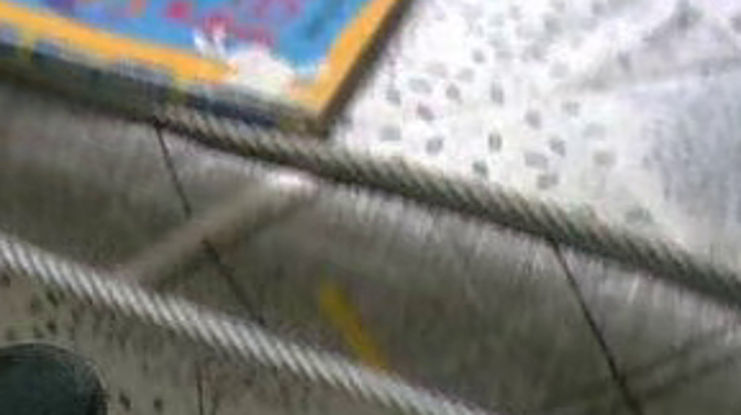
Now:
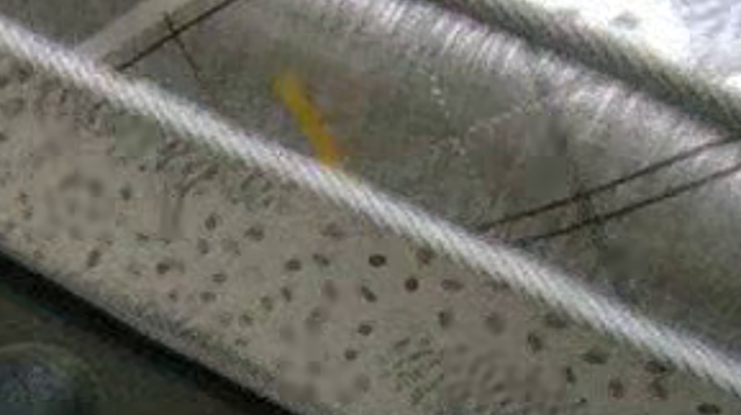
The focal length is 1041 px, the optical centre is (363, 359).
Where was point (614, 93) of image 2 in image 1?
[639, 282]
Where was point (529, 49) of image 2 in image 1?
[554, 249]
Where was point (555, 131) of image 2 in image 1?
[588, 322]
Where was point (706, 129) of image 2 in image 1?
[728, 309]
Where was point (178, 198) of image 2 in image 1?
[212, 406]
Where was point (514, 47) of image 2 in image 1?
[540, 247]
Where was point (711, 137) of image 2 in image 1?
[734, 315]
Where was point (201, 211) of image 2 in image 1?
out of view
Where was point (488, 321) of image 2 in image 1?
out of view
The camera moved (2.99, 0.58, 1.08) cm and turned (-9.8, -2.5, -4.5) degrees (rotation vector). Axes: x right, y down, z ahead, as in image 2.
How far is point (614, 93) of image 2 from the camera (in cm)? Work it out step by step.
In image 1: (639, 282)
Lens distortion: small
Corrected for the turn = (639, 282) rotated by (9.8, 2.5, 4.5) degrees = (709, 122)
Shift in x = 709 - 614 = 95 px
Pixels from centre = 709 - 363 = 346 px
Depth = (focal length * move right - pixels from centre * move ahead) / shift = (1041 * 2.99 - 346 * 1.08) / 95 = (3112.59 - 373.68) / 95 = 2738.91 / 95 = 28.8 cm
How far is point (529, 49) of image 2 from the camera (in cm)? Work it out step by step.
In image 1: (554, 249)
Lens distortion: small
Corrected for the turn = (554, 249) rotated by (9.8, 2.5, 4.5) degrees = (624, 80)
Shift in x = 624 - 529 = 95 px
Pixels from centre = 624 - 363 = 261 px
Depth = (focal length * move right - pixels from centre * move ahead) / shift = (1041 * 2.99 - 261 * 1.08) / 95 = (3112.59 - 281.88) / 95 = 2830.71 / 95 = 29.8 cm
